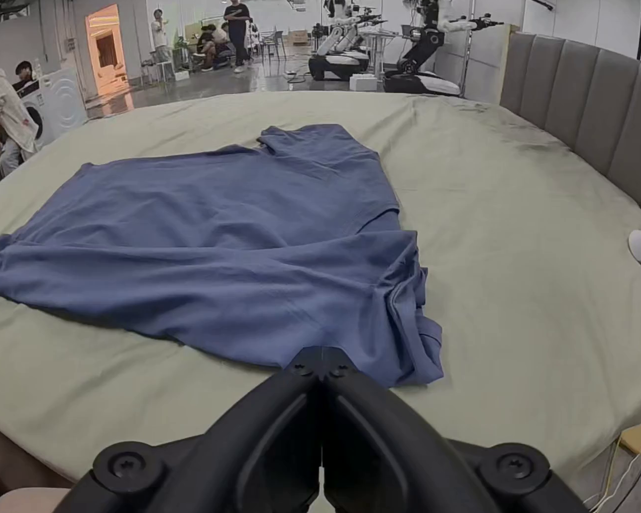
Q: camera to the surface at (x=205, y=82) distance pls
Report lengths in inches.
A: It's roughly 161.8 inches from the lens.
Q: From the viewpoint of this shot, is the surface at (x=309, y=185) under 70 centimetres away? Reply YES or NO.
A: YES
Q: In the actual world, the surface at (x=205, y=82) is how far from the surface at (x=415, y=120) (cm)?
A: Estimated: 495.6 centimetres.
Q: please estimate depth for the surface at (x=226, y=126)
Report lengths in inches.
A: The depth is 24.2 inches.
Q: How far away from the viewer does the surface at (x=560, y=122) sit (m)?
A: 0.617 metres from the camera.
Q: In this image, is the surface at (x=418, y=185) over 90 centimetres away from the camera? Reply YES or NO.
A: NO
